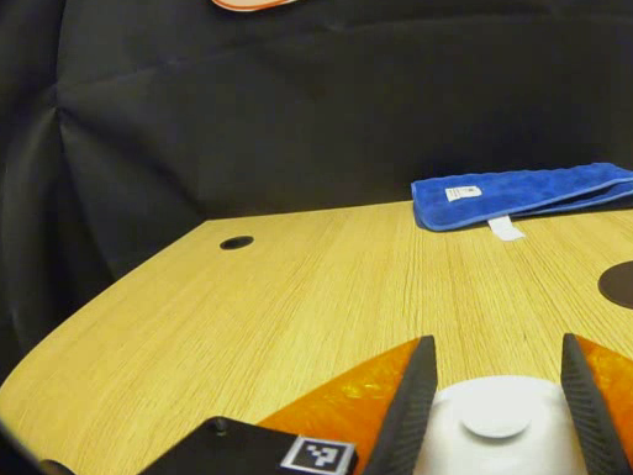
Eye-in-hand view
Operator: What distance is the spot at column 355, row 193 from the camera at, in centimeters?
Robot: Close to 68.2 centimeters.
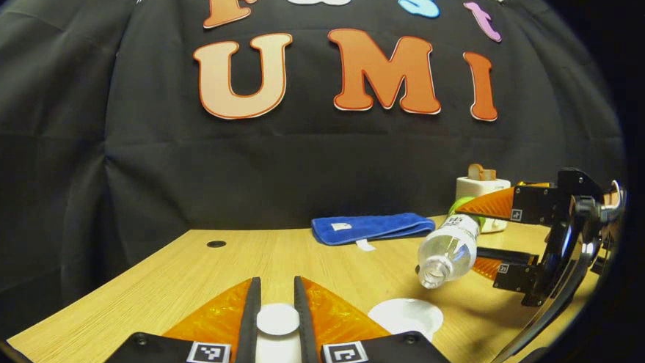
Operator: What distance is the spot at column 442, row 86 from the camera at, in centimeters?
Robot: Close to 67.3 centimeters.
